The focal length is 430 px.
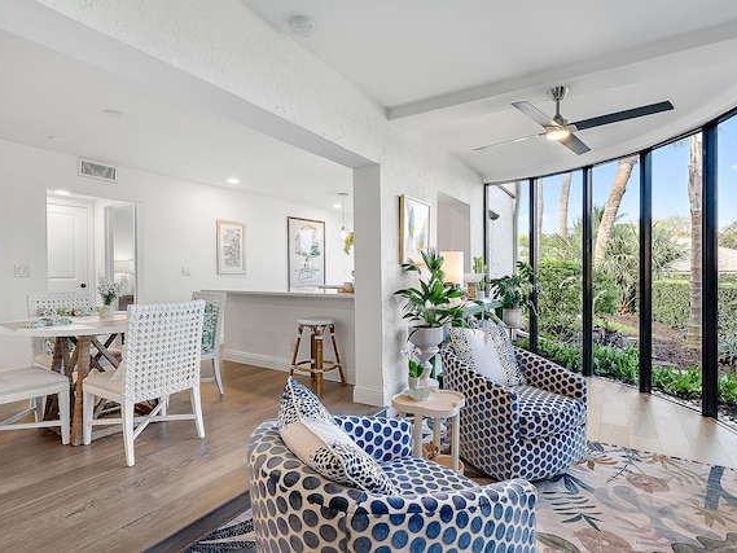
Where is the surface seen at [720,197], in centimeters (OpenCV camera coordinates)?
(279, -63, 336)

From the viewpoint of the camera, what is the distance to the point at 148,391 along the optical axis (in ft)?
8.52

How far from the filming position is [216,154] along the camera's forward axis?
473 cm

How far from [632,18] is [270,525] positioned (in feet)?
9.66

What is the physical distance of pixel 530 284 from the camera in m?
5.32

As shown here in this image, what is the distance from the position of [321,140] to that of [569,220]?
3.44 m

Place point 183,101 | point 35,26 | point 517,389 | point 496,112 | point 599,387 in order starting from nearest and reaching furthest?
point 35,26
point 183,101
point 517,389
point 496,112
point 599,387

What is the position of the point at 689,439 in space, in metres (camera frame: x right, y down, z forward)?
(2.30, 1.17, 3.03)

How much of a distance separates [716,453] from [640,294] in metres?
1.83

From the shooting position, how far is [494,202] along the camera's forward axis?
6.02 meters

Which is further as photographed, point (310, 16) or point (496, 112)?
point (496, 112)

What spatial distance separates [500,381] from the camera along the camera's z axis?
277 centimetres

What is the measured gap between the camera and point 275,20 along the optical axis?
2387 millimetres

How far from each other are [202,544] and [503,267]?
16.2 feet

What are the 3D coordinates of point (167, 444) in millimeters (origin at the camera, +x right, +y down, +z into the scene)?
(-1282, 1076, 2784)

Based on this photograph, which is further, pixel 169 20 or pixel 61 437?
pixel 61 437

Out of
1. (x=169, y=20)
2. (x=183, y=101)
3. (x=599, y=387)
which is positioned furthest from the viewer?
(x=599, y=387)

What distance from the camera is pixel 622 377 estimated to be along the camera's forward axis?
4548 mm

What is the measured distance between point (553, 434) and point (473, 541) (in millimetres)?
1447

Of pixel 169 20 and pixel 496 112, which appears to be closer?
pixel 169 20

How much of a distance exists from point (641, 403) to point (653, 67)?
2841 millimetres

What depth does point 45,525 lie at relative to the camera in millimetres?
1903

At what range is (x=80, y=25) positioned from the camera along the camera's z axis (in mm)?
1632
